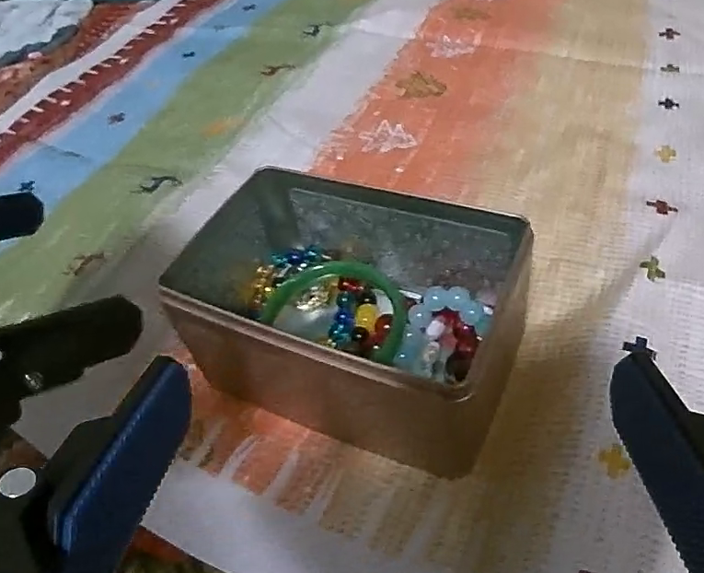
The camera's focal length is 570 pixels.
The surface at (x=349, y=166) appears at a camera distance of 14.6 inches.
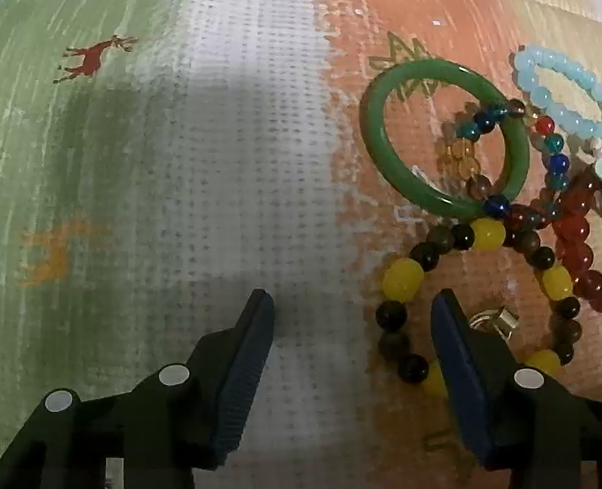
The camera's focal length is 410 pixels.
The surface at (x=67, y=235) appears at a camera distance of 4.8 inches.
